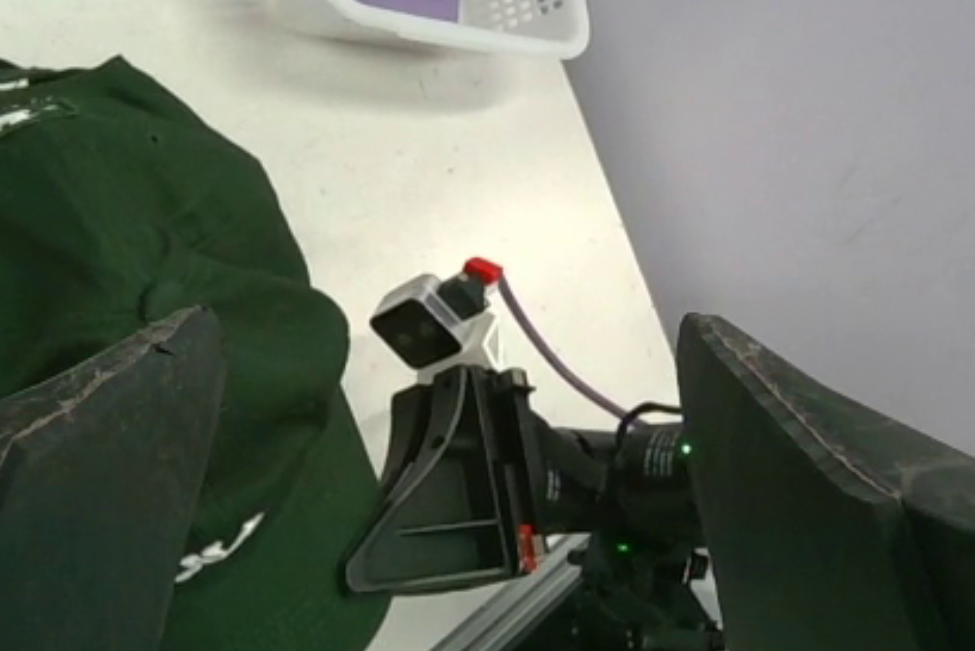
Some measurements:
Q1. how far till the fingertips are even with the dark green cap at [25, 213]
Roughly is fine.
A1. Roughly 4 inches.

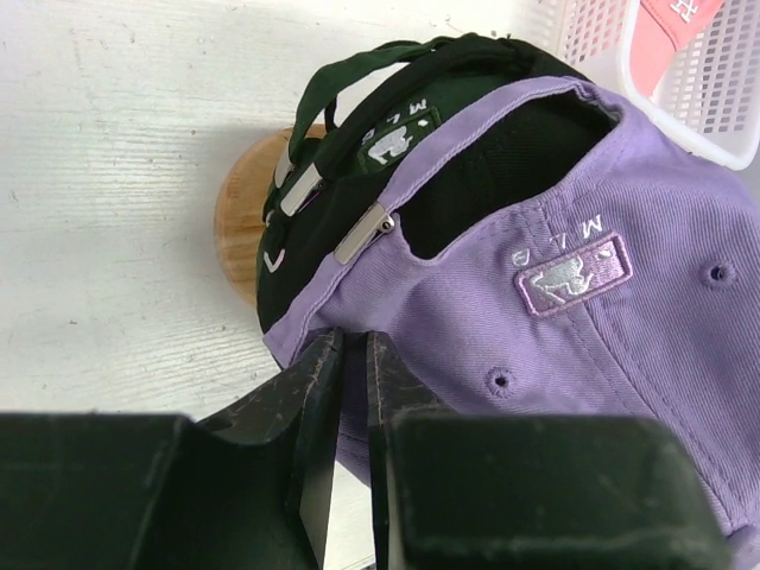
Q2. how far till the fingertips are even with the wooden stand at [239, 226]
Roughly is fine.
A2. Roughly 6 inches.

